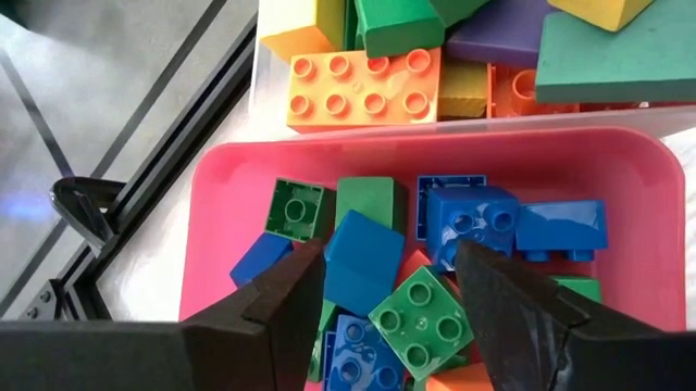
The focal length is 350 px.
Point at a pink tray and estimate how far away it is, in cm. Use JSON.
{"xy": [610, 164], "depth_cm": 12.3}
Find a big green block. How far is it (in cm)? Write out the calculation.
Pixel: (419, 319)
Edge pixels: (398, 288), (450, 357)
Size in pixels = √((450 - 398)² + (357 - 288)²) = 86 px
Real size ≈ 3.1 cm
Distance from the camera = focal length × real size / size in pixels = 350 × 3.1 / 86 = 12.6 cm
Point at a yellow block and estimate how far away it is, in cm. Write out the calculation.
Pixel: (300, 23)
Edge pixels: (258, 30), (343, 30)
Size in pixels = 343 - 258 = 85 px
Real size ≈ 3.8 cm
Distance from the camera = focal length × real size / size in pixels = 350 × 3.8 / 85 = 15.6 cm
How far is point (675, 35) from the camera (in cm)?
9.3
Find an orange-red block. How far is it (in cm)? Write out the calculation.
Pixel: (353, 91)
Edge pixels: (289, 95), (439, 83)
Size in pixels = √((439 - 289)² + (95 - 83)²) = 150 px
Real size ≈ 6.1 cm
Distance from the camera = focal length × real size / size in pixels = 350 × 6.1 / 150 = 14.2 cm
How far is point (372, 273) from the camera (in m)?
0.147
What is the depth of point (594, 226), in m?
0.131
